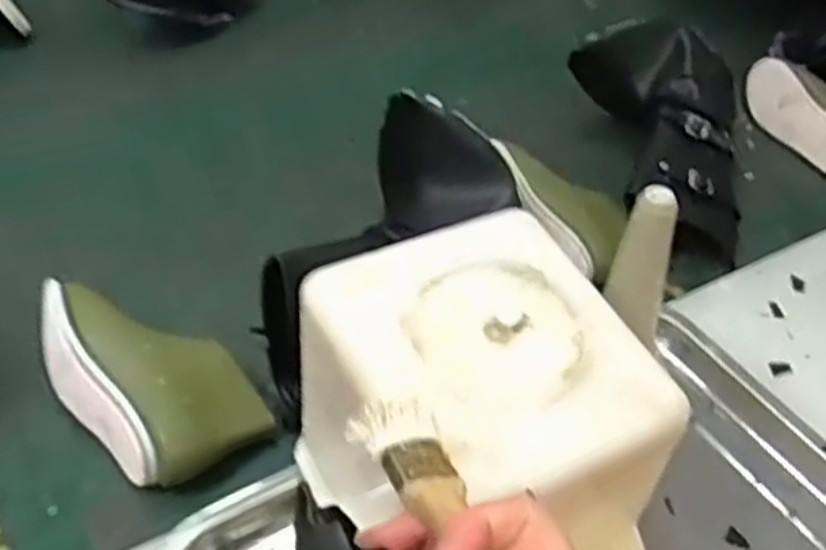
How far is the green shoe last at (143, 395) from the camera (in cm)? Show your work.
Opposite edges: (52, 277), (216, 463)
Actual span: about 16.7 cm
Span in pixels = sqrt((216 - 52)^2 + (463 - 277)^2) = 248 px
Focal length: about 870 px
Distance from the camera = focal length * actual span / span in pixels = 870 * 16.7 / 248 = 58.6 cm
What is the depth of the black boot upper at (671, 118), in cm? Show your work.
Opposite edges: (626, 25), (732, 267)
Actual span: about 24.9 cm
Span in pixels = sqrt((732 - 626)^2 + (267 - 25)^2) = 264 px
Distance from the camera = focal length * actual span / span in pixels = 870 * 24.9 / 264 = 82.1 cm
